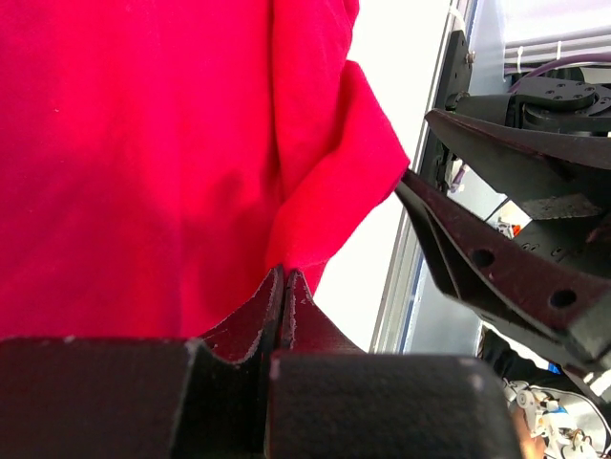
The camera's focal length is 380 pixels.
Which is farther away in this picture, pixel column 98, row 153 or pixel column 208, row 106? pixel column 208, row 106
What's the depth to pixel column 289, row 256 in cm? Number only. 14.6
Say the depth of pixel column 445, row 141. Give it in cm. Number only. 19.8
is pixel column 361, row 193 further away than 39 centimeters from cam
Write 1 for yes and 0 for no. 0
